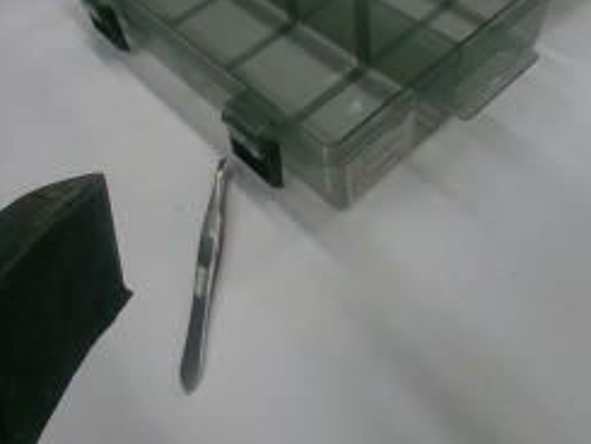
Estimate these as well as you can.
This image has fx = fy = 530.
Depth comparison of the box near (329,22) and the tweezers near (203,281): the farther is the box.
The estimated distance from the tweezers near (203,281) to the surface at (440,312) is 3.3 inches.
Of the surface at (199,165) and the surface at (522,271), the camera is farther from the surface at (199,165).
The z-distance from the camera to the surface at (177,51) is 8.4 inches.
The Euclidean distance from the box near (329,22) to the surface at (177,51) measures 2.7 inches.
